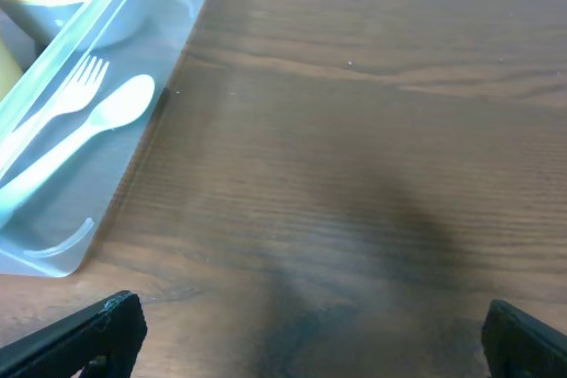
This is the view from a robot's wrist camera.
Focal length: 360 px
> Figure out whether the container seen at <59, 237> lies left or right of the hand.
The container seen at <59, 237> lies to the gripper's left.
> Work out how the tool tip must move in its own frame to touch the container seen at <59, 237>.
Measured from the fingertips in the gripper frame, the container seen at <59, 237> lies 14.5 cm to the left, 3.6 cm down and 10.4 cm forward.
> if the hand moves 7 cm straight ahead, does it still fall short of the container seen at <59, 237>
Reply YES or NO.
YES
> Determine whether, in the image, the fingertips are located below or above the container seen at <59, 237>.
The fingertips appear below the container seen at <59, 237> in the image.
